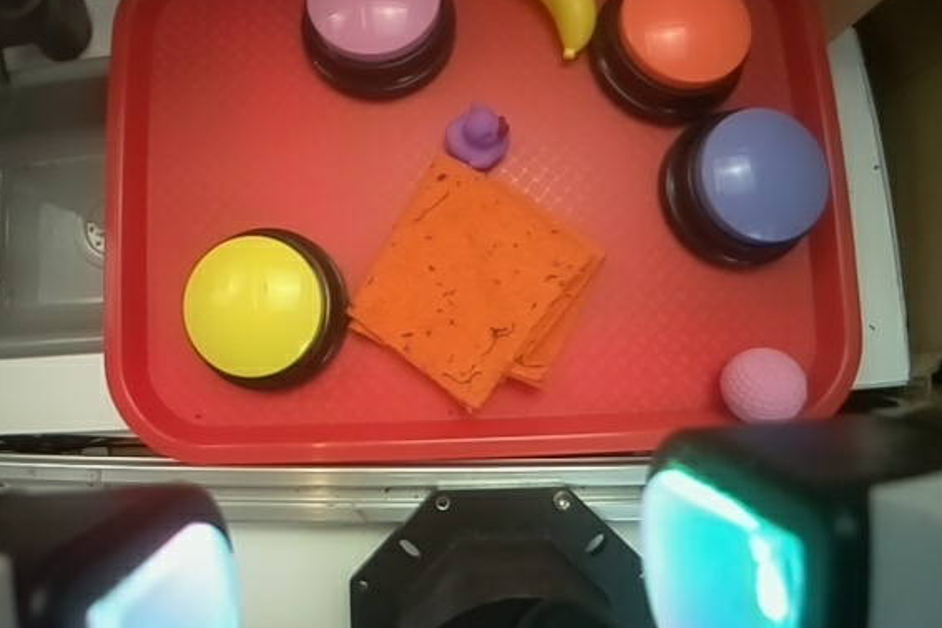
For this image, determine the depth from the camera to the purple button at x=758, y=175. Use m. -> 0.268 m
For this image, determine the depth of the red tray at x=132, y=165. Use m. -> 0.298 m
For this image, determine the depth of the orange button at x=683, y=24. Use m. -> 0.272 m
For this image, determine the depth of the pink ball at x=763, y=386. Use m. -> 0.275 m
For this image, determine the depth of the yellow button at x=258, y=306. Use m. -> 0.263 m
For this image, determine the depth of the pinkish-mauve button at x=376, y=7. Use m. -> 0.275 m
